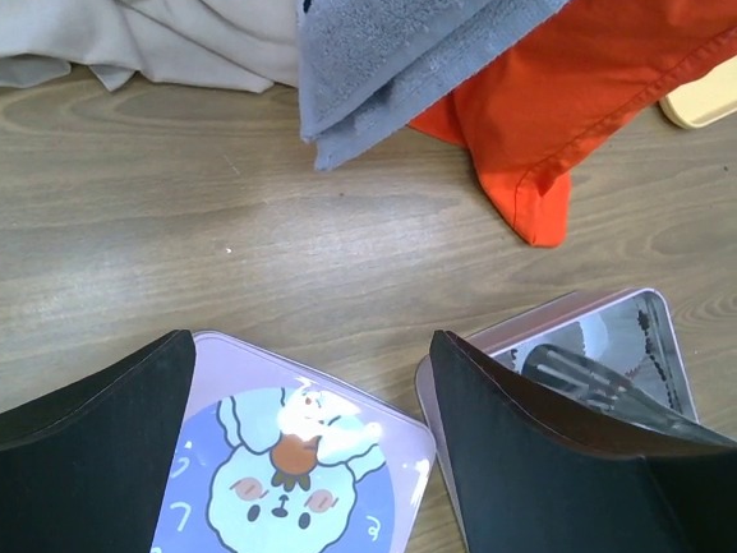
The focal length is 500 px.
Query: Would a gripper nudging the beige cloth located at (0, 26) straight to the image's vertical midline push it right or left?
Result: right
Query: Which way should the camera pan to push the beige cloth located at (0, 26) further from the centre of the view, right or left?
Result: right
